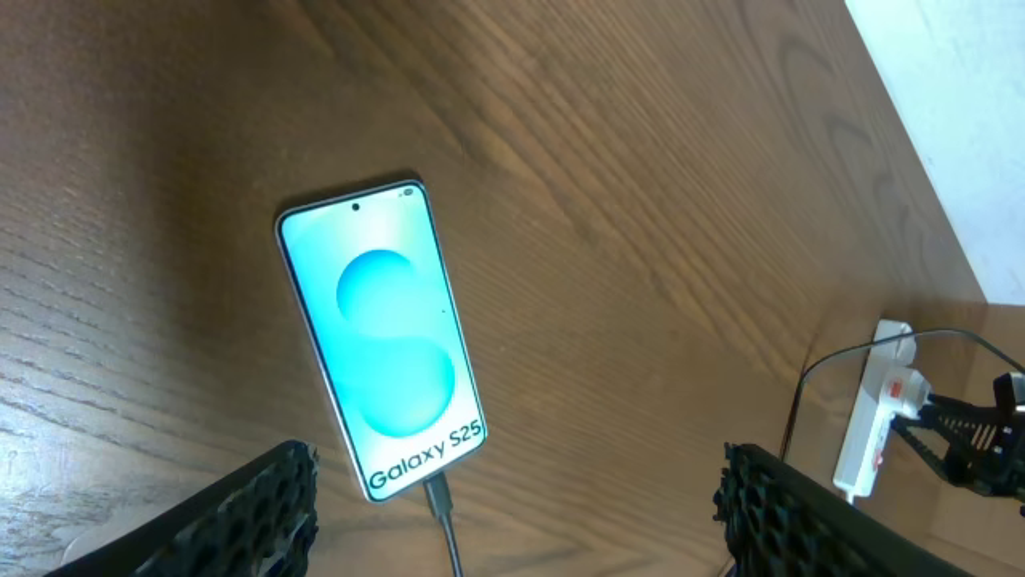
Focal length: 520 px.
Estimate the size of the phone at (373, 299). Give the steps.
Physical size ≈ 14.5 cm
Edges: (347, 196), (420, 481)
Apparent size = √((420 - 347)² + (481 - 196)²) = 294 px
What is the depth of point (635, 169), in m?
0.34
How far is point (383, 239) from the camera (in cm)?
23.6
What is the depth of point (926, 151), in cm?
62.7
